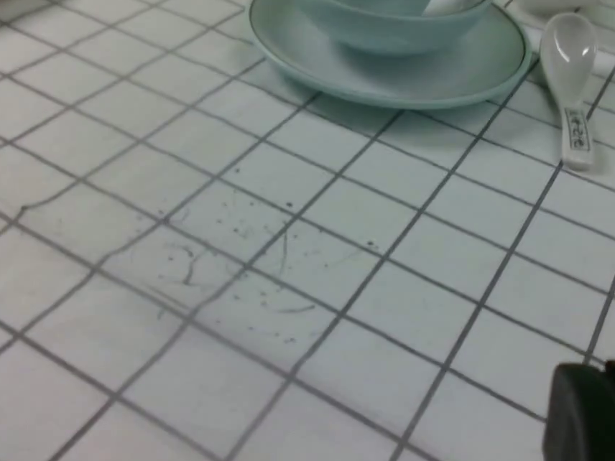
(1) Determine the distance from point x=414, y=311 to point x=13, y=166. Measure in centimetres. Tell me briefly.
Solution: About 20.2 centimetres.
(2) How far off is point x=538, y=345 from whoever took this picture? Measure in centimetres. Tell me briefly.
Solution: Roughly 26.4 centimetres.
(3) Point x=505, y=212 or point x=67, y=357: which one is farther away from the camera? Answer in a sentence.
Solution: Point x=505, y=212 lies farther out.
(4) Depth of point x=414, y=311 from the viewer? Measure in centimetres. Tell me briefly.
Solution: 27.4 centimetres or so.
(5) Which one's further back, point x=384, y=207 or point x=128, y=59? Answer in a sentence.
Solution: Point x=128, y=59 is more distant.
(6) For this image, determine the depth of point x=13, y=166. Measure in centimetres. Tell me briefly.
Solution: Depth: 32.6 centimetres.
